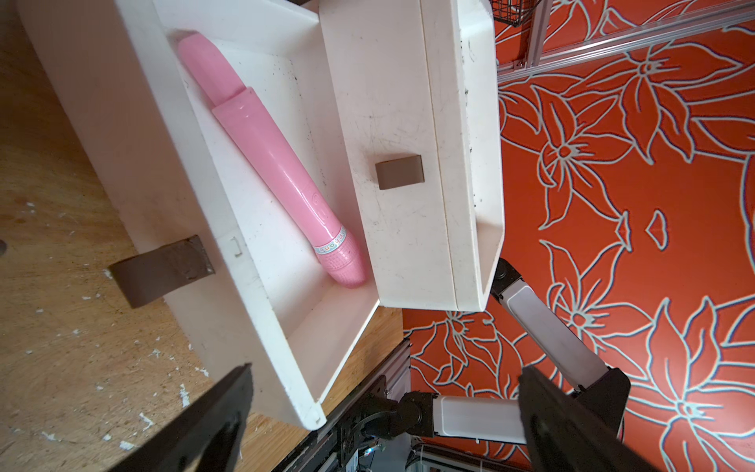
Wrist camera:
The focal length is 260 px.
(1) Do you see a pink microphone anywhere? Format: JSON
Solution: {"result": true}
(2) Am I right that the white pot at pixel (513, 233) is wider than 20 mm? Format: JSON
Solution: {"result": null}
